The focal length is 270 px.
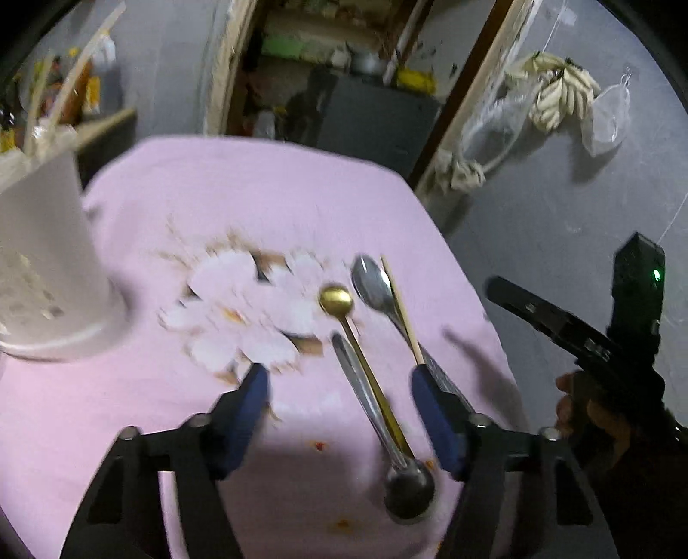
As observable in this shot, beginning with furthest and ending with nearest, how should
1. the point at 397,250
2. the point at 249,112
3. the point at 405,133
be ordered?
the point at 249,112
the point at 405,133
the point at 397,250

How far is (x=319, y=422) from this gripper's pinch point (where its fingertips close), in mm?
38

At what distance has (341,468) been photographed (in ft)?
0.408

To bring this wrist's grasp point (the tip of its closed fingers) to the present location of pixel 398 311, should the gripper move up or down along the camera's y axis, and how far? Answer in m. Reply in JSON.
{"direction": "up", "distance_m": 0.025}

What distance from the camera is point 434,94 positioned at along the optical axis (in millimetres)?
922

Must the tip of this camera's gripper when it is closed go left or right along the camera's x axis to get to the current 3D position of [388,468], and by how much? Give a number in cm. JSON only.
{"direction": "right", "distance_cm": 2.8}

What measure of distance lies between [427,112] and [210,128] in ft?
2.975

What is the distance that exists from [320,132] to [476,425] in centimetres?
110.6

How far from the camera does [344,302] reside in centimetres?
20.2

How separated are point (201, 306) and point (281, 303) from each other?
5.7 centimetres

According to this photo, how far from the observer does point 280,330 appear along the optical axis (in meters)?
0.172

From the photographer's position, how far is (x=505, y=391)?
199 mm

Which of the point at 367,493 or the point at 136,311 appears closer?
the point at 367,493

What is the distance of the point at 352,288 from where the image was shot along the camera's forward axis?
0.728ft

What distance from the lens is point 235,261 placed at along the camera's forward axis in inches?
7.48

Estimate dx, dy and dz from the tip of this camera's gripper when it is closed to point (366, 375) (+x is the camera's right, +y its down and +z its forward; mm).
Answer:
(18, 14, 37)

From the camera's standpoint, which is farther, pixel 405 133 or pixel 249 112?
pixel 249 112

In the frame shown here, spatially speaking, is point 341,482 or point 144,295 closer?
point 341,482

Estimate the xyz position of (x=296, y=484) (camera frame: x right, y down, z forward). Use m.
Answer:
(-0.023, 0.096, 0.113)

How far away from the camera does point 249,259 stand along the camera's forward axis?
7.64 inches

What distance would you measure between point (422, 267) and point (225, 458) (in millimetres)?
261

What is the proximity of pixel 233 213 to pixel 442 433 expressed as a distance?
0.242 m

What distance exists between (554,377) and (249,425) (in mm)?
716

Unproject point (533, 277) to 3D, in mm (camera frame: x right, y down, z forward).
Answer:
(521, -59, 572)

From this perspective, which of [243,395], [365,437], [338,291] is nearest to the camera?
[243,395]

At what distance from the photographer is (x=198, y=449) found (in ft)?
0.184

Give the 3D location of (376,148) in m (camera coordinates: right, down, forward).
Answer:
(0.163, -0.667, 1.024)
